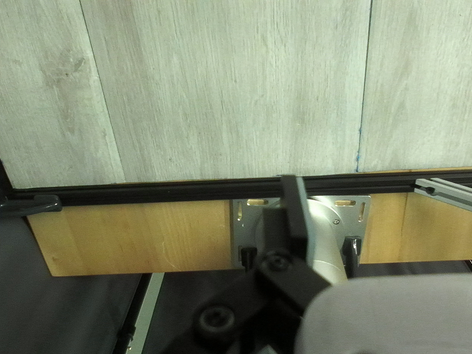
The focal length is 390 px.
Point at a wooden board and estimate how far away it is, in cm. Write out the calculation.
Pixel: (231, 74)
Edge pixels: (104, 90), (362, 90)
Size in the image = 362 - 104 = 258 px
Physical size ≈ 30.4 cm
Depth = focal length × physical size / size in the image = 390 × 30.4 / 258 = 46.0 cm
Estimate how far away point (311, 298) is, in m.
0.094
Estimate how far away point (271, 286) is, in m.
0.100
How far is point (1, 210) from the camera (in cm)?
49.9
